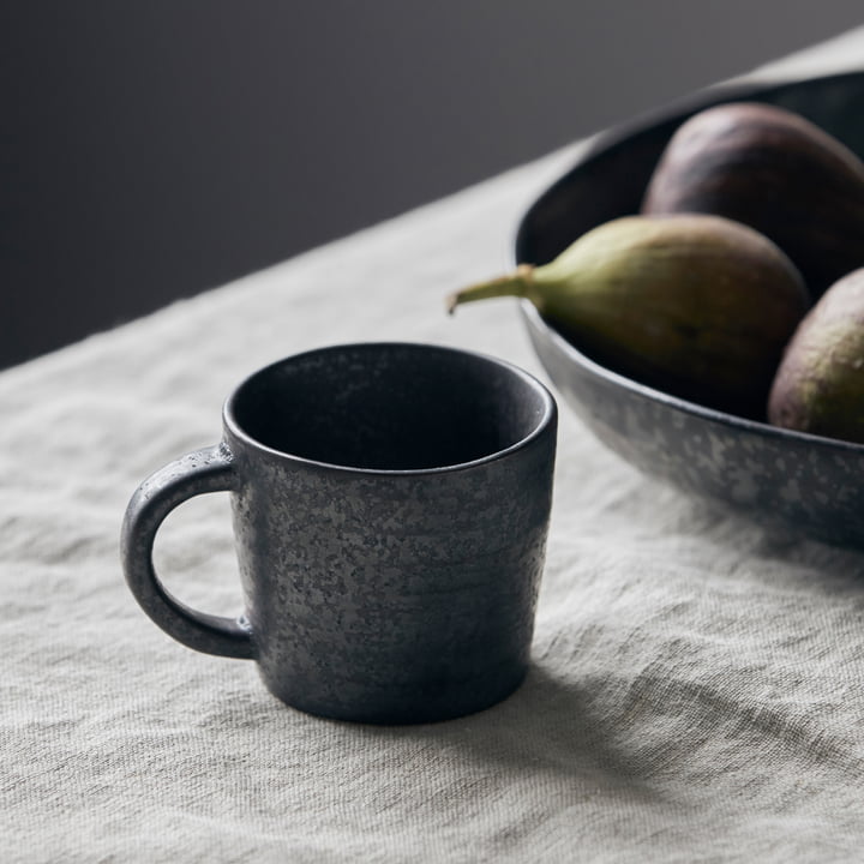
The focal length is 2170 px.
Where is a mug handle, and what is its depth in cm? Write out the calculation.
Position in the image: (143, 540)
Opposite edges: (169, 463), (191, 646)
Size in the image = sqrt((191 - 169)^2 + (646 - 463)^2) = 184 px
Real size ≈ 3.9 cm
Depth = focal length * real size / size in the image = 2170 * 3.9 / 184 = 46.0 cm
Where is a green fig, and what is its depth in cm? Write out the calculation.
Position in the image: (671, 305)
Opposite edges: (459, 291), (793, 327)
Size in the image = sqrt((793 - 459)^2 + (327 - 291)^2) = 336 px
Real size ≈ 8.5 cm
Depth = focal length * real size / size in the image = 2170 * 8.5 / 336 = 54.9 cm
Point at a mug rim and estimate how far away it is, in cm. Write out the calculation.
Position in the image: (388, 346)
Opposite edges: (222, 413), (556, 408)
Size in the image = sqrt((556 - 222)^2 + (413 - 408)^2) = 334 px
Real size ≈ 7.2 cm
Depth = focal length * real size / size in the image = 2170 * 7.2 / 334 = 46.8 cm
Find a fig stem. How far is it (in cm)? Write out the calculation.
Position in the image: (495, 288)
Opposite edges: (447, 303), (532, 277)
Size in the image = sqrt((532 - 447)^2 + (303 - 277)^2) = 89 px
Real size ≈ 2.3 cm
Depth = focal length * real size / size in the image = 2170 * 2.3 / 89 = 56.1 cm
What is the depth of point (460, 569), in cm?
45.7
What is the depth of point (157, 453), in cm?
61.4
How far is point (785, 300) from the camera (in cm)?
54.7
